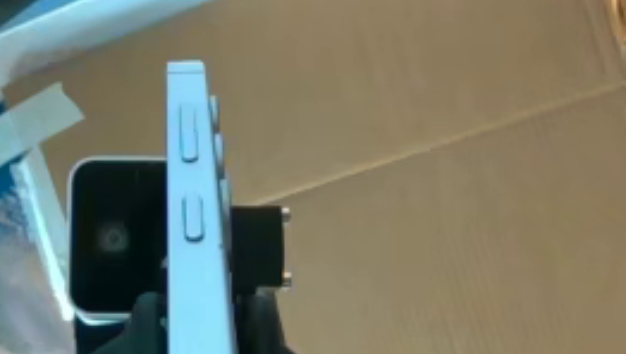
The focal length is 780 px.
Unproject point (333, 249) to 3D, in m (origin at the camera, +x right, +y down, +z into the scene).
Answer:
(0.018, 0.073, 0.779)

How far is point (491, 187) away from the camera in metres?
0.763

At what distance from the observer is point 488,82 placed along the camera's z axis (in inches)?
30.16

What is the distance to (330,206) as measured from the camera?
0.780 meters

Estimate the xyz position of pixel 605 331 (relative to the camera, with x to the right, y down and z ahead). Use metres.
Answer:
(0.265, 0.144, 0.746)

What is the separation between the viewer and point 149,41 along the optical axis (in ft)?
2.626

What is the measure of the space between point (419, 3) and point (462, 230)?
21.7 centimetres

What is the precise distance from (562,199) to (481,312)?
126mm

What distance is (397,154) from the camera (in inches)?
30.47

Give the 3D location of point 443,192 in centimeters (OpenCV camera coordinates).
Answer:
(12.0, 1.7, 76.8)

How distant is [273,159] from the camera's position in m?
0.788

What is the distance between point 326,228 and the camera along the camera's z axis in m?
0.781

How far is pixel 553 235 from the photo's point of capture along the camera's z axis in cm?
75.4

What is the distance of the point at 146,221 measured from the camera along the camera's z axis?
0.195 metres

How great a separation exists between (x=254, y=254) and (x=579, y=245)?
615 mm

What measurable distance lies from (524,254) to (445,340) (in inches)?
4.28

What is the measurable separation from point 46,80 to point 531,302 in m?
0.537

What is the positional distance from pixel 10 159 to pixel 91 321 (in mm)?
683
